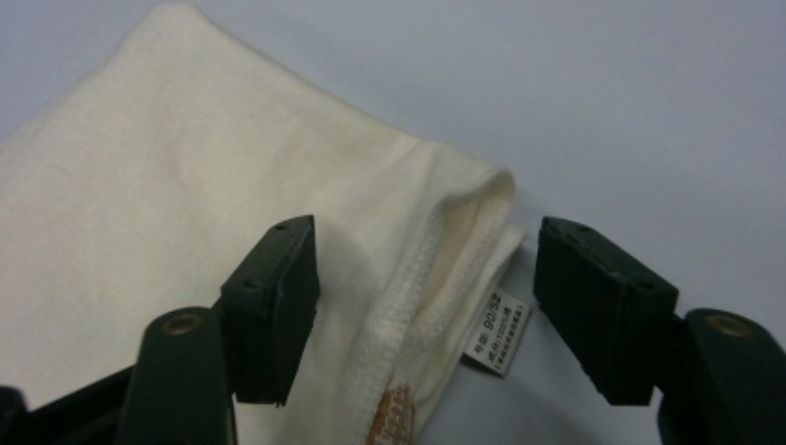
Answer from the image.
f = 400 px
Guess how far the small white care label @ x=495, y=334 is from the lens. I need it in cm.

The depth is 10.2 centimeters.

